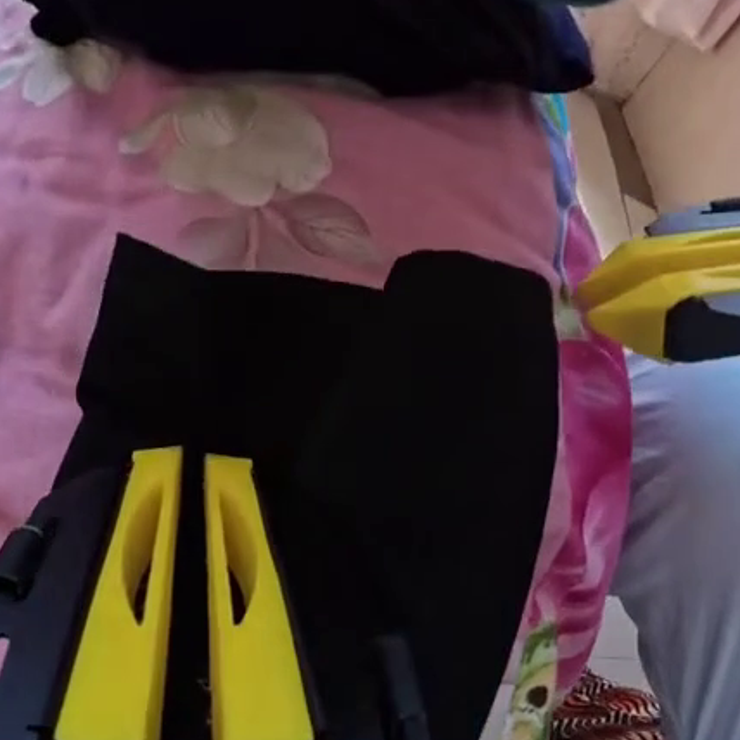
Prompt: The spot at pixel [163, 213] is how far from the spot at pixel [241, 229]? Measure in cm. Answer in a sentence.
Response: The estimated distance from the spot at pixel [163, 213] to the spot at pixel [241, 229] is 3.8 centimetres.

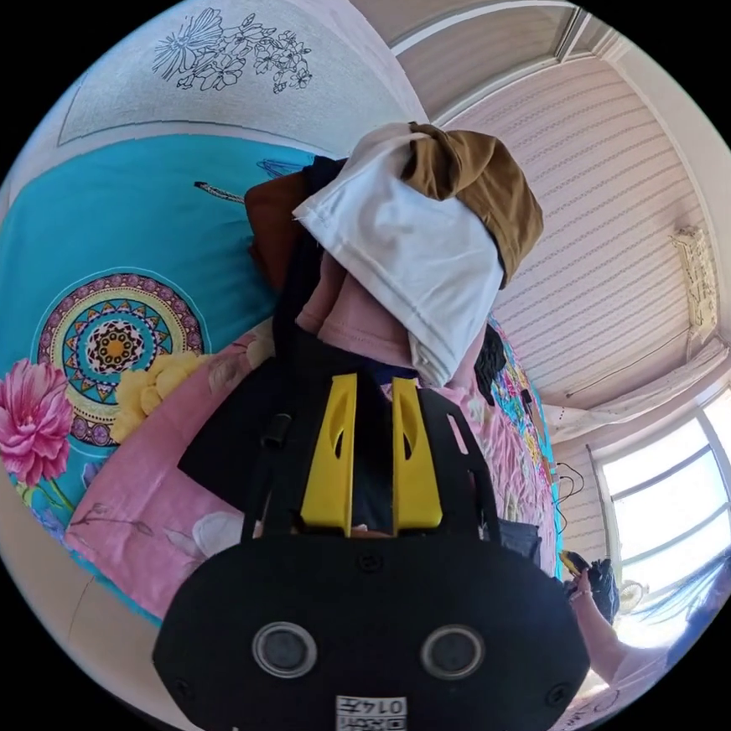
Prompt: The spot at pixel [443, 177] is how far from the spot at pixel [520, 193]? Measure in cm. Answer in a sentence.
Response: The estimated distance from the spot at pixel [443, 177] to the spot at pixel [520, 193] is 19.0 centimetres.

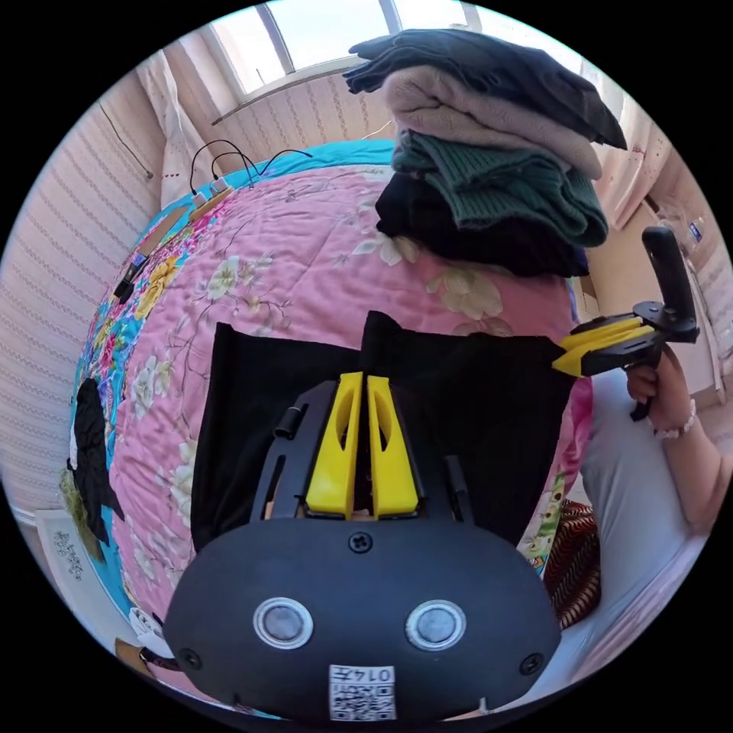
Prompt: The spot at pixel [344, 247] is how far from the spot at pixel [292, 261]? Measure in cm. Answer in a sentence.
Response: The estimated distance from the spot at pixel [344, 247] to the spot at pixel [292, 261] is 9.6 centimetres.

